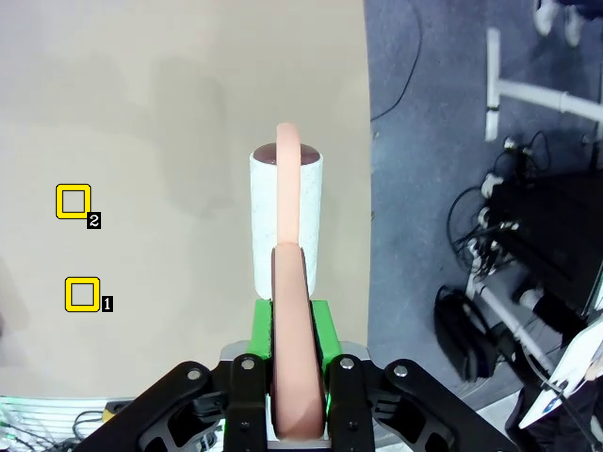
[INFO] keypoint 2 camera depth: 28.7 cm
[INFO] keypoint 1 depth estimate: 33.1 cm
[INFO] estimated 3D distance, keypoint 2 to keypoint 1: 11.3 cm
